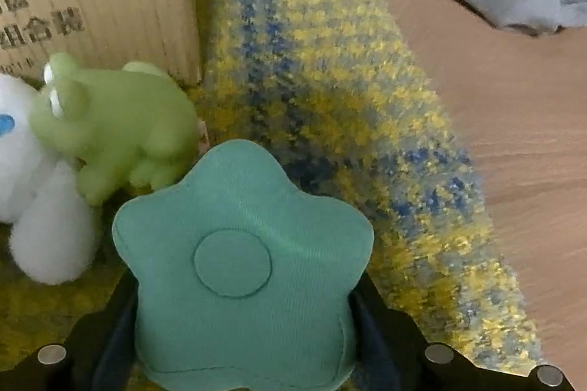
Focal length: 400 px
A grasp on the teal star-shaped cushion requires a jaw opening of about 6 cm.
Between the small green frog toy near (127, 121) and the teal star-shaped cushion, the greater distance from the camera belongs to the small green frog toy.
